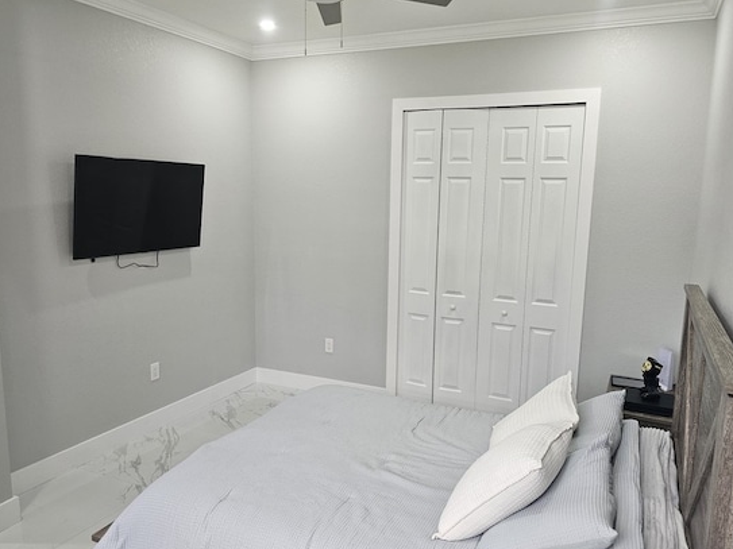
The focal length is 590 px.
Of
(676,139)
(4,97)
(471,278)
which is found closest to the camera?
(4,97)

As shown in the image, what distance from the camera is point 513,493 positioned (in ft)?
5.66

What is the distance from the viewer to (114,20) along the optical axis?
3.49m

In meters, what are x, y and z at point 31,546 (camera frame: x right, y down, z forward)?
(-1.53, 1.25, 2.70)

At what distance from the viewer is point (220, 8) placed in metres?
3.57

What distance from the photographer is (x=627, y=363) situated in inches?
146

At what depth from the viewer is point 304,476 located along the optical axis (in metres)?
2.14

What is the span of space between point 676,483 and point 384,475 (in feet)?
3.38

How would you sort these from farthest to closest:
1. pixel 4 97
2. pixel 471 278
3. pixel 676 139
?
pixel 471 278, pixel 676 139, pixel 4 97

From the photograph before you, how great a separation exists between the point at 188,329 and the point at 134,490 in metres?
1.28

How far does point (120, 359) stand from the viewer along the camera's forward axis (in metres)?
3.70

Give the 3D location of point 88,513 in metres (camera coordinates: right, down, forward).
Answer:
(-1.41, 1.22, 3.00)

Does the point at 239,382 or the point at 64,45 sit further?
the point at 239,382

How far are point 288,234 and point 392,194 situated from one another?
95cm

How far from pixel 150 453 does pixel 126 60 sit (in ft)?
7.86

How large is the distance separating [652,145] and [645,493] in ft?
7.61

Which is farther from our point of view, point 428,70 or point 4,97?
point 428,70

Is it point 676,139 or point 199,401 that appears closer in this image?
point 676,139

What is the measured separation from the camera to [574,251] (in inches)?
147

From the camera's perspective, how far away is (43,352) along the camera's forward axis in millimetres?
3214

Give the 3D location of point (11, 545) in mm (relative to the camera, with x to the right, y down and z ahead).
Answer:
(-1622, 1242, 2700)

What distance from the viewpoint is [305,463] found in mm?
2249

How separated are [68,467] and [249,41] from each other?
123 inches
